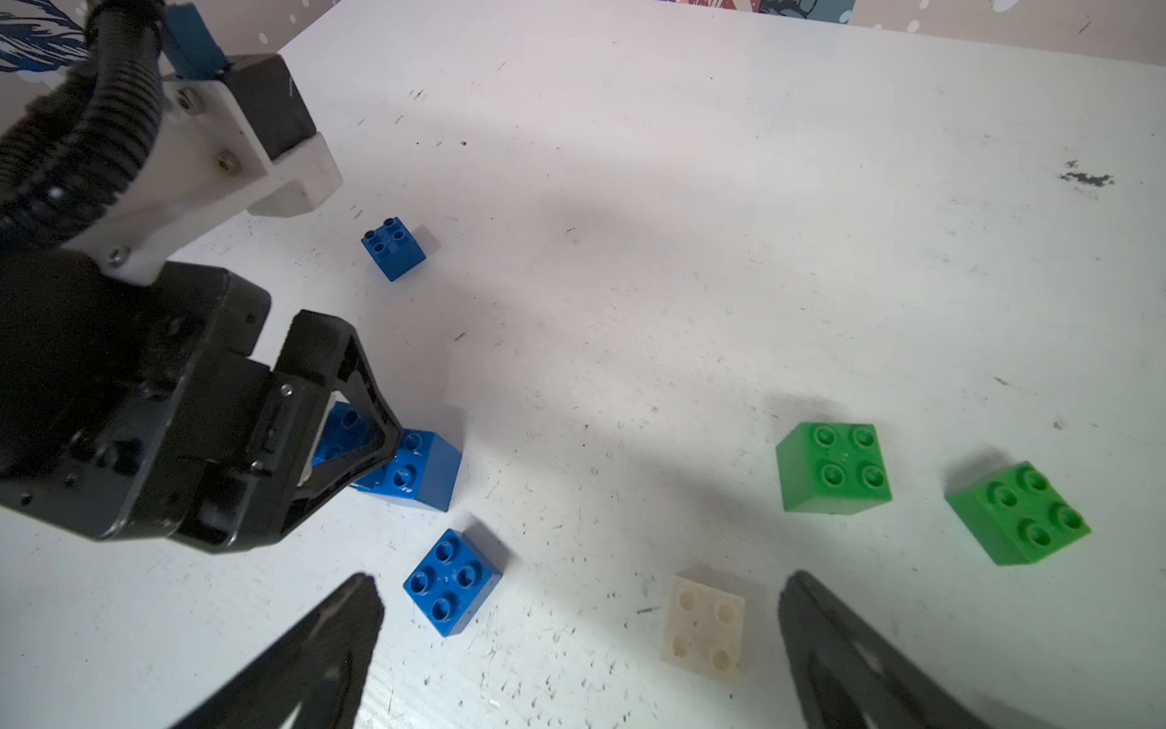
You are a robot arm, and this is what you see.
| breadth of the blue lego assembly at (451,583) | 3.5 centimetres |
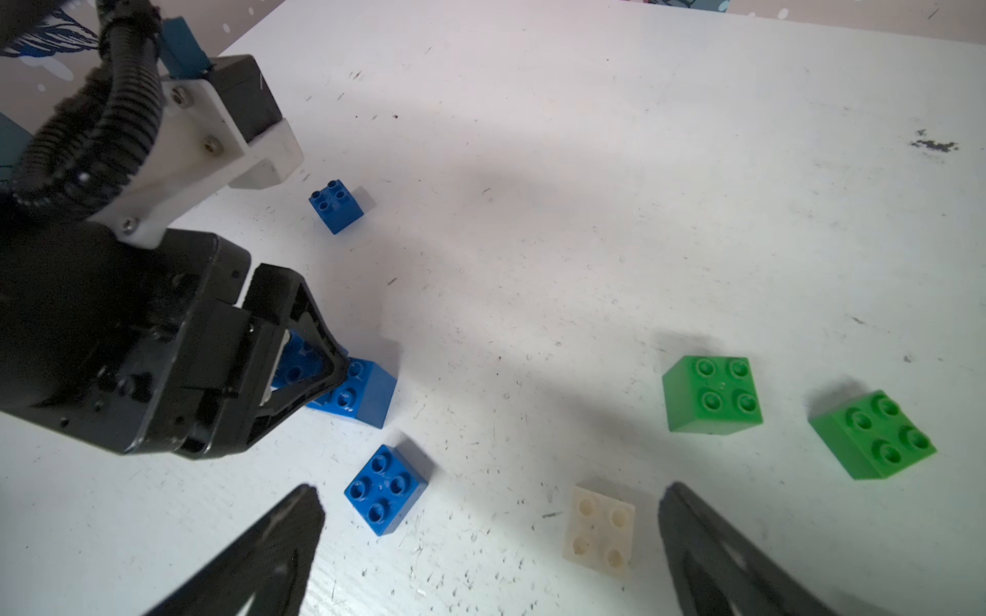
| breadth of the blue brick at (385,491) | 3.5 centimetres |
